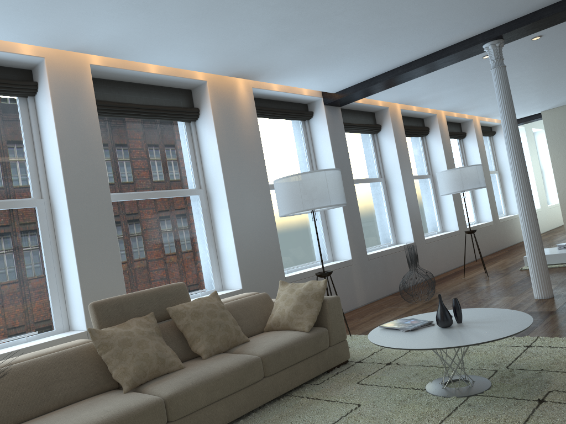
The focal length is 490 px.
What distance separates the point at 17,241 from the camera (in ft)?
13.4

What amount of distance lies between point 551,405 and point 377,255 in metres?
4.71

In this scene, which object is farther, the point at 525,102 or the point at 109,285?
the point at 525,102

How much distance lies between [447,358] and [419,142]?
21.8 feet

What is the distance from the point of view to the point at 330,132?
696 cm

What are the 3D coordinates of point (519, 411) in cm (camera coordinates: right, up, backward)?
(127, -107, -264)

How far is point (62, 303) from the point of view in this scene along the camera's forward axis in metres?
4.25

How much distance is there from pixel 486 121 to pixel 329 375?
9634 mm

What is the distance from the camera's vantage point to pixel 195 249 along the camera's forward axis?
17.6 ft

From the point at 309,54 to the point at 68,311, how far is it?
11.2 ft

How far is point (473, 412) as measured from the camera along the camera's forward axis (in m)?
2.72

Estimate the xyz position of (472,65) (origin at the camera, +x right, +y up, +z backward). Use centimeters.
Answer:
(257, 199, -665)

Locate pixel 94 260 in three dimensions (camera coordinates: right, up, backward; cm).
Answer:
(-161, -41, -417)

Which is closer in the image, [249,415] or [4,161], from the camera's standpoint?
[249,415]

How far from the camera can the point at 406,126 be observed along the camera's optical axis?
9.19 metres

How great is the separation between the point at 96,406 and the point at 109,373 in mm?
391

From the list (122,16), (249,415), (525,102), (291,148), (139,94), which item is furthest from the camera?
(525,102)

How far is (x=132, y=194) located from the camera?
16.1 feet

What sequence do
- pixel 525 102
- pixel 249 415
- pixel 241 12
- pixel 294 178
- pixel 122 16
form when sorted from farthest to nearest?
pixel 525 102
pixel 294 178
pixel 241 12
pixel 122 16
pixel 249 415

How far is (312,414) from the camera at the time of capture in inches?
122

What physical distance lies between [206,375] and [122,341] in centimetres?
60

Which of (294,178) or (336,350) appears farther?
(294,178)

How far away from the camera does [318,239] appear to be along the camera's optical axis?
195 inches
